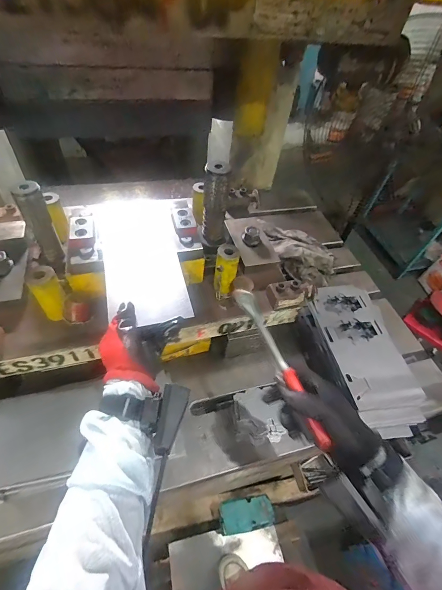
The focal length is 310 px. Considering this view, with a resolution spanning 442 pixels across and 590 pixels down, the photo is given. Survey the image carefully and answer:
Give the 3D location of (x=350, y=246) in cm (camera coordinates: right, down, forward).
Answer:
(113.1, -42.5, 267.9)

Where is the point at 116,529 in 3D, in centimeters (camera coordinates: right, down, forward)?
(-9.0, 20.1, 26.2)

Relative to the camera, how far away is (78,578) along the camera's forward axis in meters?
0.232

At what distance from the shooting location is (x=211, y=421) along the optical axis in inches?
22.23

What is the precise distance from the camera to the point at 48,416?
529mm

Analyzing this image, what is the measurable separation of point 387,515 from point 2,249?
0.702 meters

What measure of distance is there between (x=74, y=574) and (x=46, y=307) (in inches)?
14.47

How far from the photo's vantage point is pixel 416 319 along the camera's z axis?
107.3 cm

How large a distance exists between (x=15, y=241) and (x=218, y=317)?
407 millimetres

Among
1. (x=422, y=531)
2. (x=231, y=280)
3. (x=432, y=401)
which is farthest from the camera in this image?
(x=432, y=401)

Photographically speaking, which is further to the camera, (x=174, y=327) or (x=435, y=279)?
(x=435, y=279)

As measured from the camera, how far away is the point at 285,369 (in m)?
0.380

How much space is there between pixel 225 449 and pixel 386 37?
0.607 meters

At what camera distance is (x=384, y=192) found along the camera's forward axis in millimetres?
2201

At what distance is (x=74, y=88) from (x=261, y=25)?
0.655 ft

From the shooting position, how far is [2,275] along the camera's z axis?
545mm

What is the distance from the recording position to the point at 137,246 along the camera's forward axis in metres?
0.542

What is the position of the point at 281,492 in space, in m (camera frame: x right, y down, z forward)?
(0.242, 0.793, 1.230)

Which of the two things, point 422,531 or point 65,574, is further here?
point 422,531

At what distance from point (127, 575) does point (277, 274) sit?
0.520 meters

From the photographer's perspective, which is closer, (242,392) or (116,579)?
(116,579)

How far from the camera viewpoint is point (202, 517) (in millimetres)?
1152

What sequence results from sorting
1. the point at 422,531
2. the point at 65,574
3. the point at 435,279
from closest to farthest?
the point at 65,574 < the point at 422,531 < the point at 435,279
